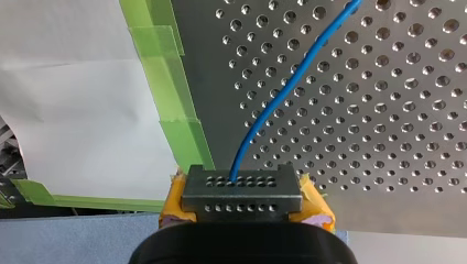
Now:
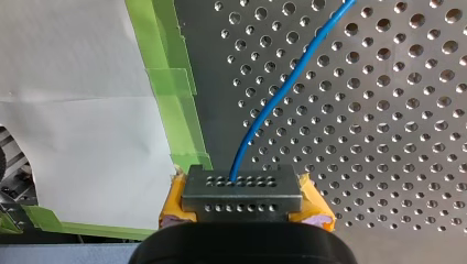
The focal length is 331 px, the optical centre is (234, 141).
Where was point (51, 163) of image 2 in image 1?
[37, 135]
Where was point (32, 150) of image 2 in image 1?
[17, 122]
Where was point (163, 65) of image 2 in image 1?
[147, 22]
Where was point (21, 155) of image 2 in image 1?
[6, 128]
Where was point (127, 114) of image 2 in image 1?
[112, 80]
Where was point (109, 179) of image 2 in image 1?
[98, 150]
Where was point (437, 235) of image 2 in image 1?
[435, 197]
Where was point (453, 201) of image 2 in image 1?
[451, 162]
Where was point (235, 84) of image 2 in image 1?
[224, 42]
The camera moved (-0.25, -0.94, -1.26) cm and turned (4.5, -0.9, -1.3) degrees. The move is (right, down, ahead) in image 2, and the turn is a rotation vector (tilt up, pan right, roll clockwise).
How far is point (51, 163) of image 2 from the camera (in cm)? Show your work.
Match in image 1: (37, 135)
Lens distortion: small
Without the rotation = (37, 135) rotated by (-4.5, 0.9, 1.3) degrees = (44, 157)
Parallax in x = 44 - 51 = -7 px, too small to triangulate
Estimated depth ≈ 44.6 cm
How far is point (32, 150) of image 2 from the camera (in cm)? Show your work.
Match in image 1: (17, 122)
Lens distortion: small
Without the rotation = (17, 122) rotated by (-4.5, 0.9, 1.3) degrees = (25, 143)
Parallax in x = 25 - 32 = -7 px, too small to triangulate
Estimated depth ≈ 45.2 cm
